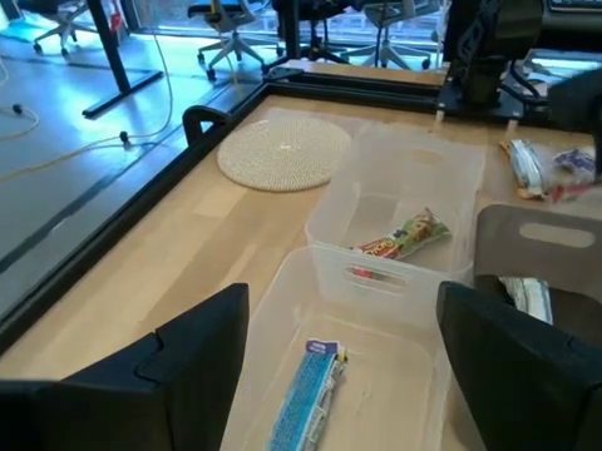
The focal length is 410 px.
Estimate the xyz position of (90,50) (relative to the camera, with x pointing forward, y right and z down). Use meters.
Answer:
(4.105, -2.152, -1.792)

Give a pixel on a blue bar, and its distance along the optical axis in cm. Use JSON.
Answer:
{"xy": [306, 388], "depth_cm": 30.8}

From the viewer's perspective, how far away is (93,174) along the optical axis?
2381 millimetres

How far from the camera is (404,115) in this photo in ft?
2.246

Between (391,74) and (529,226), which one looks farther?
(391,74)

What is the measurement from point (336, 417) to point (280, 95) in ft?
1.994

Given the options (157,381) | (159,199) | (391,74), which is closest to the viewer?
(157,381)

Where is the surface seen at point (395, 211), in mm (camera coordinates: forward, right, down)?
(496, 115, -18)

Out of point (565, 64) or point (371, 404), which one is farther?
point (565, 64)

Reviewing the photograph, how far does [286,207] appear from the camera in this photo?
515 mm

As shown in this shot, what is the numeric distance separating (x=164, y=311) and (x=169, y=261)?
7.1 cm

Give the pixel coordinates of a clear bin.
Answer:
(403,217)

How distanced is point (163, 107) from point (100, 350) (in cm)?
298.1

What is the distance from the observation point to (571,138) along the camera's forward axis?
1.979ft

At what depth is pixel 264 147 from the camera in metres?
0.618

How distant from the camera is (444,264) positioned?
42.6 cm

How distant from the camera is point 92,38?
4.401 m

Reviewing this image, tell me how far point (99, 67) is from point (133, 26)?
2.318 feet

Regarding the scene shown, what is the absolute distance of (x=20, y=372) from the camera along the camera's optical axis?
35.5 centimetres
